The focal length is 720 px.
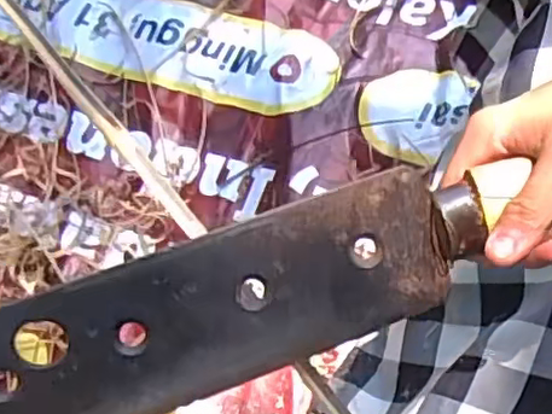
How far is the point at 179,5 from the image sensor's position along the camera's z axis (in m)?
0.778

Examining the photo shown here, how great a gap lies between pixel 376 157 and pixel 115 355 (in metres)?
0.389

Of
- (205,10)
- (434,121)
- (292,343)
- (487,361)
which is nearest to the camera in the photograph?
(292,343)

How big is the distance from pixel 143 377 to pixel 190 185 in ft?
1.309

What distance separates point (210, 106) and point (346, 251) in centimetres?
42.2

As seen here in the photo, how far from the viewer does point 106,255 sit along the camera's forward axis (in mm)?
680

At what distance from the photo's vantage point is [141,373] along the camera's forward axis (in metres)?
0.317

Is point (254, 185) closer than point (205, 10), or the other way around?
point (254, 185)

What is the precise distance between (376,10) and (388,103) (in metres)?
0.118

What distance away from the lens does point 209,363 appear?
0.321m

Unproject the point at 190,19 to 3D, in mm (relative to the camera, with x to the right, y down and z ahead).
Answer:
(-81, -186, 769)

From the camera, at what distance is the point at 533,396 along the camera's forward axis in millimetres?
395

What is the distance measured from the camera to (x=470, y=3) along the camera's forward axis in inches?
27.31

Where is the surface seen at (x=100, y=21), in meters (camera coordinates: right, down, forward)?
(-0.171, -0.187, 0.794)

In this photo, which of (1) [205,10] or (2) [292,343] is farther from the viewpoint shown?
(1) [205,10]

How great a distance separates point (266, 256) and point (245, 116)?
402 mm

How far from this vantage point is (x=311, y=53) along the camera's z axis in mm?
712

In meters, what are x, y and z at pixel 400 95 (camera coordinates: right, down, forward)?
(0.118, -0.104, 0.678)

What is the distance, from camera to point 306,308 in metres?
0.321

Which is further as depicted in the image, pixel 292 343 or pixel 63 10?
pixel 63 10

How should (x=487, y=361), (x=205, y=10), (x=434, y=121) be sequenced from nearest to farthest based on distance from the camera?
(x=487, y=361)
(x=434, y=121)
(x=205, y=10)

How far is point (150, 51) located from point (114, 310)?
49.6 centimetres

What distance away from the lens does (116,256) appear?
2.227 feet
